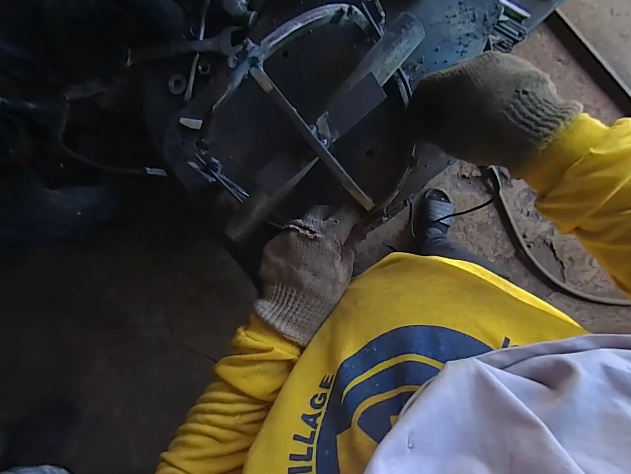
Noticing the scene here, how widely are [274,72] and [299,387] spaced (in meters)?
0.357

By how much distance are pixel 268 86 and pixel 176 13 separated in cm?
25.3

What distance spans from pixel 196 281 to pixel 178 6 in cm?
122.2

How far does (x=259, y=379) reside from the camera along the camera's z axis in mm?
281

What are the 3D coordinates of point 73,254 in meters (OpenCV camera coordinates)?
(-1.047, 0.075, 1.342)

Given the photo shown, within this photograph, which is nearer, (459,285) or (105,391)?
(459,285)

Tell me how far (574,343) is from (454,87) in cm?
21.2

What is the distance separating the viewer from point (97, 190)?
129.2 cm

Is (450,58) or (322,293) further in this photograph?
(450,58)

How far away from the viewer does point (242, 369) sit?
0.282 metres

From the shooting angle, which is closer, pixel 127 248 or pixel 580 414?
pixel 580 414

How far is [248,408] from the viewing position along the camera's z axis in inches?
11.02

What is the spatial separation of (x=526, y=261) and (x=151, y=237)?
150.3cm

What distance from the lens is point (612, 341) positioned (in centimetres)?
17.9

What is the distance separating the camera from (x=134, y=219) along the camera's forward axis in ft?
4.333

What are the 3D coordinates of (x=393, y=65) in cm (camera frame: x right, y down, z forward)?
(7.7, -17.0, 30.9)

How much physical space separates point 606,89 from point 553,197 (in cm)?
114.8

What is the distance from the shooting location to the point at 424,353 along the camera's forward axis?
0.718 ft

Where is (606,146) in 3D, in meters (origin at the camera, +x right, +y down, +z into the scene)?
(0.205, -0.064, 0.218)

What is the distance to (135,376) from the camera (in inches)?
60.10

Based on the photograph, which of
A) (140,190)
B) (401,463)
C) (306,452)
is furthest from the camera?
(140,190)

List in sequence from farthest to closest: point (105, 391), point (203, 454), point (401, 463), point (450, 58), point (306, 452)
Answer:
point (105, 391)
point (450, 58)
point (203, 454)
point (306, 452)
point (401, 463)

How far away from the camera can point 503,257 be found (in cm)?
113.9
